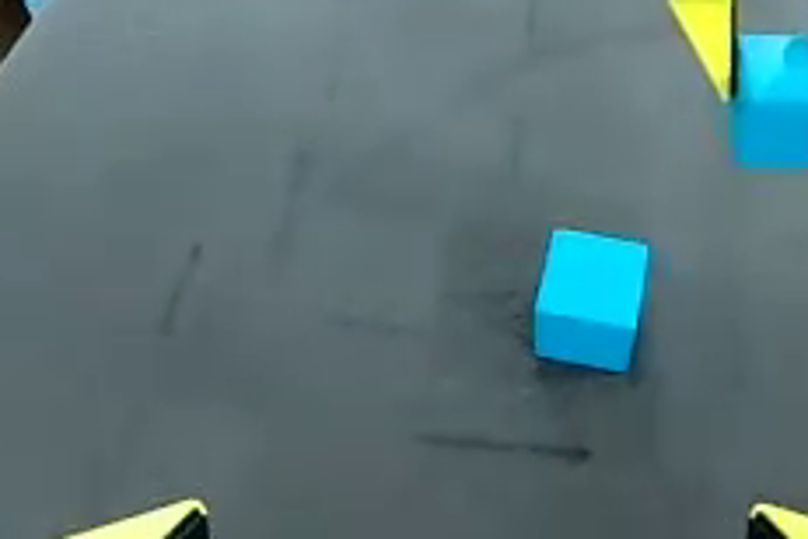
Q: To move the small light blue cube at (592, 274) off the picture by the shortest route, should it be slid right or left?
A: Right
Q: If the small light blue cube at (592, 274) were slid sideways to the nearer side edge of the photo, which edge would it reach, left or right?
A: Right
